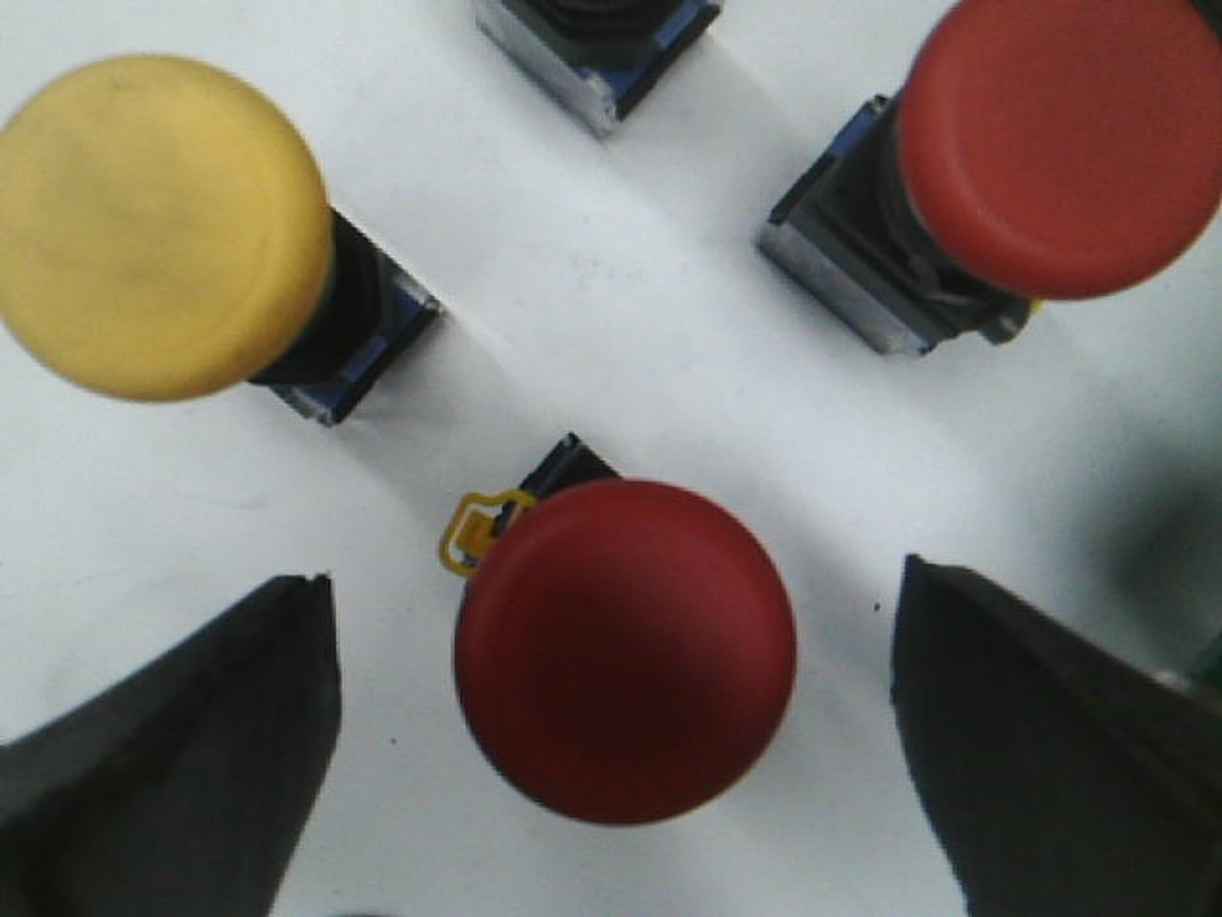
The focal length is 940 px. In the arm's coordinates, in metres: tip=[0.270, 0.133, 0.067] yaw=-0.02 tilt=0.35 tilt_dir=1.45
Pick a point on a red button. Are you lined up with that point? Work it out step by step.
Red button: at (625, 648)
Spot straight below the gripper: (609, 687)
Gap right in the image ~ 0.001 m
Gap up in the image ~ 0.008 m
Image right, in the arm's axes = (cos(yaw), sin(yaw)) = (cos(-0.02), sin(-0.02)) = (1.000, -0.020)
Image up, in the arm's axes = (-sin(yaw), cos(yaw)) = (0.020, 1.000)
Move = gap right * image right + gap up * image up = 0.001 * (1.000, -0.020) + 0.008 * (0.020, 1.000) = (0.001, 0.008) m
Goal = tip + move = (0.270, 0.133) + (0.001, 0.008) = (0.271, 0.141) m
Distance to move = sqrt(0.001**2 + 0.008**2) = 0.008 m
Lined up (within 0.02 m)? 0.008 < 0.02, so yes
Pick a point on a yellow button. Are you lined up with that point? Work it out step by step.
Yellow button: at (167, 214)
Spot straight below the gripper: (609, 687)
Gap right in the image ~ -0.050 m
Gap up in the image ~ 0.054 m
Image right, in the arm's axes = (cos(yaw), sin(yaw)) = (cos(-0.02), sin(-0.02)) = (1.000, -0.020)
Image up, in the arm's axes = (-sin(yaw), cos(yaw)) = (0.020, 1.000)
Move = gap right * image right + gap up * image up = -0.050 * (1.000, -0.020) + 0.054 * (0.020, 1.000) = (-0.049, 0.055) m
Goal = tip + move = (0.270, 0.133) + (-0.049, 0.055) = (0.221, 0.188) m
Distance to move = sqrt((-0.049)**2 + 0.055**2) = 0.074 m
Lined up (within 0.02 m)? 0.074 >= 0.02, so no
